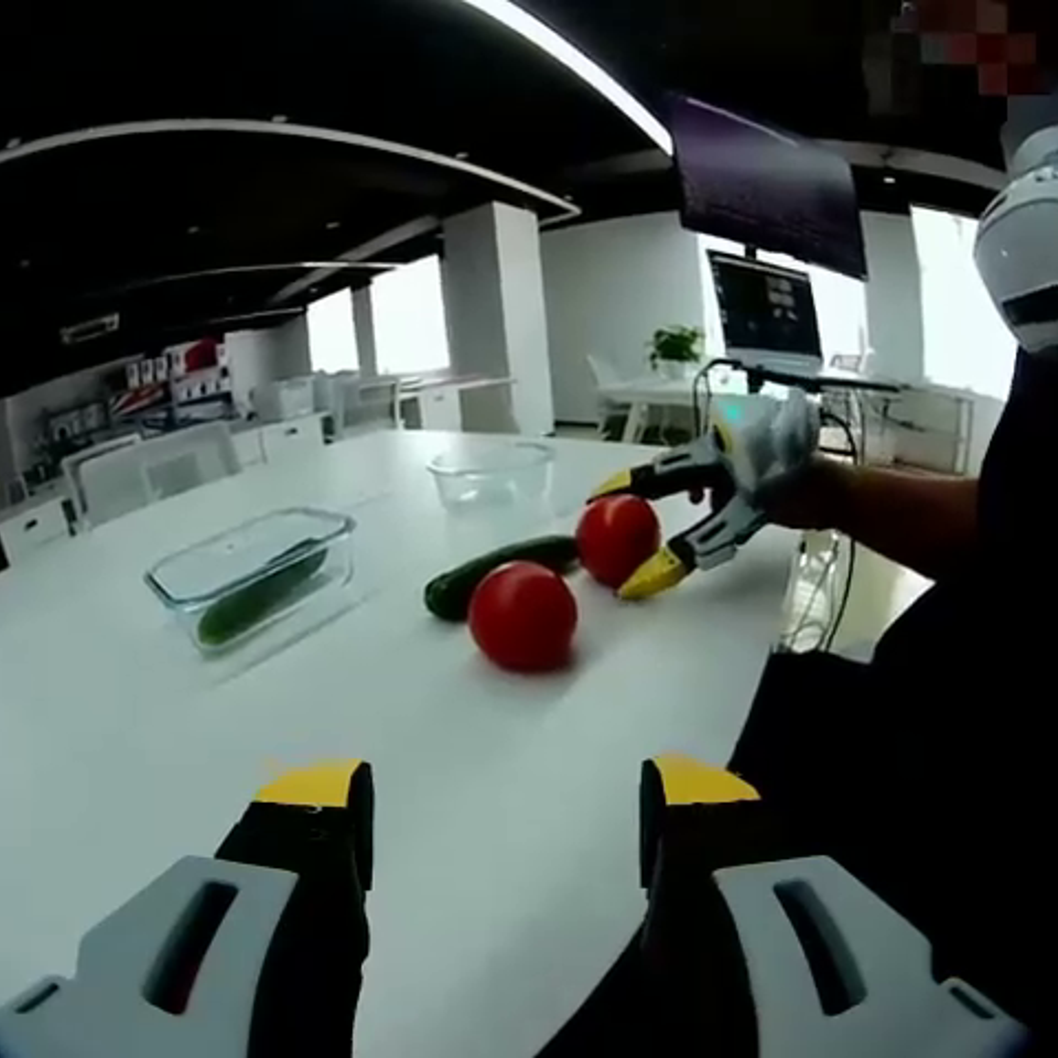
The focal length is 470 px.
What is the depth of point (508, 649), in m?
0.29
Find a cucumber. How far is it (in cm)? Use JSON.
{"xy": [256, 600], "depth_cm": 33.1}
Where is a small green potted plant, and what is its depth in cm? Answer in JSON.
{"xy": [677, 347], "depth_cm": 264.5}
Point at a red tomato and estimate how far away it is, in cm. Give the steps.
Location: (521, 605)
Endpoints: (523, 563), (523, 671)
Size in the image = 671 - 563 = 108 px
True size ≈ 6.9 cm
Distance = focal length · true size / size in the image = 470 · 6.9 / 108 = 30.0 cm
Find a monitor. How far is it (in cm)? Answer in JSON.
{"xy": [765, 188], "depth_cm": 63.4}
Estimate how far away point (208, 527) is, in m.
0.65
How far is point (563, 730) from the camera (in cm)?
24.0
